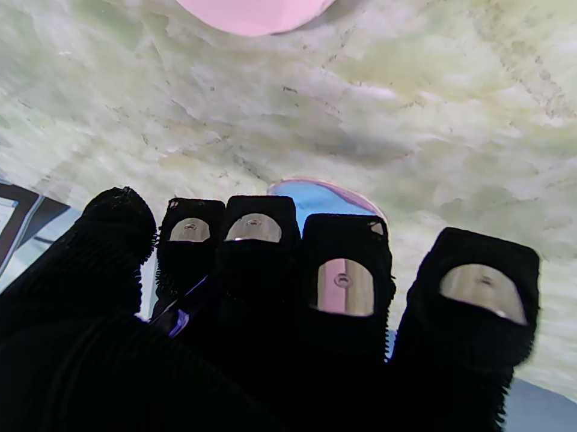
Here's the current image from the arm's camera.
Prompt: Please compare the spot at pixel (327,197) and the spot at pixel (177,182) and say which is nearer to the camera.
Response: The spot at pixel (327,197).

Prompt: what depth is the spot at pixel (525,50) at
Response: 4.1 in.

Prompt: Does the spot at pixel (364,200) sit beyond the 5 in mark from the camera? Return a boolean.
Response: True

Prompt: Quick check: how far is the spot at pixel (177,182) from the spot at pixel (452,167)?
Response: 7.5 in.

